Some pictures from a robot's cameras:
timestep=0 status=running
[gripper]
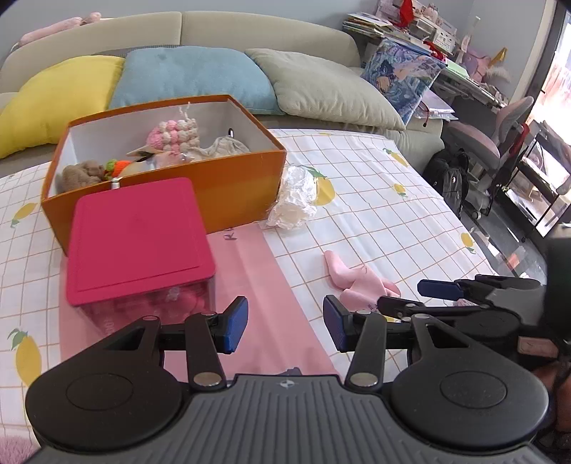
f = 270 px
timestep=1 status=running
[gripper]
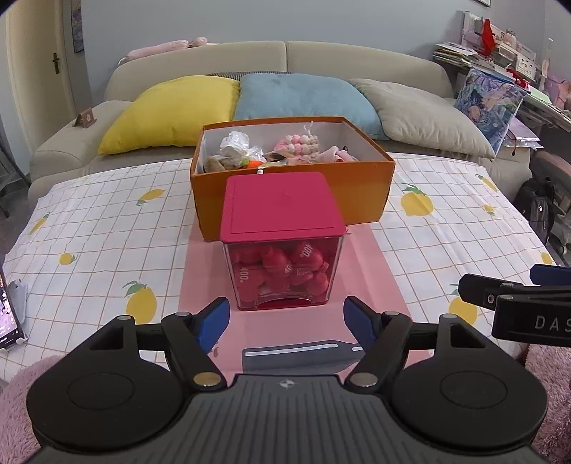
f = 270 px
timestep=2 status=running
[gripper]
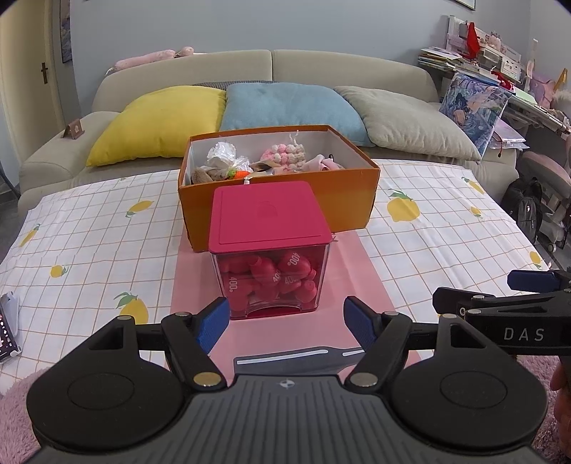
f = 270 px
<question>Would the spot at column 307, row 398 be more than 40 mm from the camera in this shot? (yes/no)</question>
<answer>Yes</answer>
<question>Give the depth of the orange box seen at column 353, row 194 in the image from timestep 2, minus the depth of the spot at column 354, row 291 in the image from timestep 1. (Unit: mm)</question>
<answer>58 mm</answer>
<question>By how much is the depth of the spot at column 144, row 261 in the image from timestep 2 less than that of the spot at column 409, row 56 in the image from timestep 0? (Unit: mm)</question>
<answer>375 mm</answer>
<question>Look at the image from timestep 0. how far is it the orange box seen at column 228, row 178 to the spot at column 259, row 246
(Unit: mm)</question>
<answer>Around 102 mm</answer>
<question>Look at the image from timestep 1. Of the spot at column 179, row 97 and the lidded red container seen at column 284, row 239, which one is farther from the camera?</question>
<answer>The spot at column 179, row 97</answer>
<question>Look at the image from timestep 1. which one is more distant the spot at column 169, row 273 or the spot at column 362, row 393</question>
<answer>The spot at column 169, row 273</answer>
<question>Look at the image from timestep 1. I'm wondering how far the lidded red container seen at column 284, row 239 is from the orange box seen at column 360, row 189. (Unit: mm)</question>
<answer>Around 195 mm</answer>
